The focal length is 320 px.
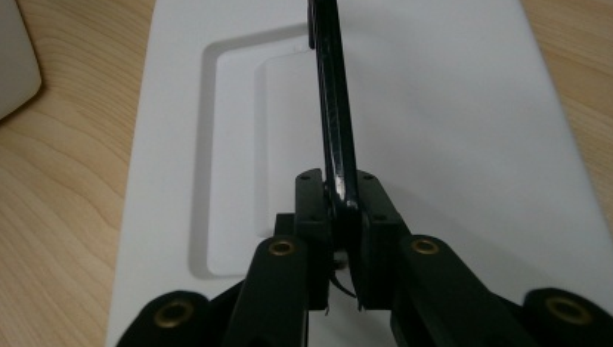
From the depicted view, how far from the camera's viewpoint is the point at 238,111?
171 millimetres

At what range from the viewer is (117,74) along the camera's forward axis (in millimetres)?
199

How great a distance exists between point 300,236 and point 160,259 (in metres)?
0.101

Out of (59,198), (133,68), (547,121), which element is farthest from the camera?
(133,68)

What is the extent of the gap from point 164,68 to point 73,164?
0.248 ft

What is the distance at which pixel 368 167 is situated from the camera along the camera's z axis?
14.5 cm

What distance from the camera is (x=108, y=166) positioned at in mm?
177

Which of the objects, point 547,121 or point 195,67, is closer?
point 547,121

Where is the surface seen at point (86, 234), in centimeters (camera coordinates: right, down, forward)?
(-11.4, 3.1, 16.5)

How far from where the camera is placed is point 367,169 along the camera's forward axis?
145mm

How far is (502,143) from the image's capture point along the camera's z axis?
134 millimetres

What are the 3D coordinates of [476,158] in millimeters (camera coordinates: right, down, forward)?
(72, -6, 135)

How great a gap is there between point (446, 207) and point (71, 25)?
268 millimetres

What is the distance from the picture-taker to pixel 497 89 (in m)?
0.141

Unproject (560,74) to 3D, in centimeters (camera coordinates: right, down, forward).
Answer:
(11.4, -4.4, 14.3)

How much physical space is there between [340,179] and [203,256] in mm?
92

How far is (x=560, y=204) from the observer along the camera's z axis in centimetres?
12.2

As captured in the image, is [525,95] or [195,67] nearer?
[525,95]

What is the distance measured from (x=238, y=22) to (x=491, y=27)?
0.132m

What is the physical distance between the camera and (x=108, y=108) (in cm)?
19.1

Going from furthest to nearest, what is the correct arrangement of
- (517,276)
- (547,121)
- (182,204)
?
(182,204), (547,121), (517,276)

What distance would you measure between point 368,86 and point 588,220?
104 millimetres

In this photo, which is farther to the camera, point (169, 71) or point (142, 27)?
point (142, 27)
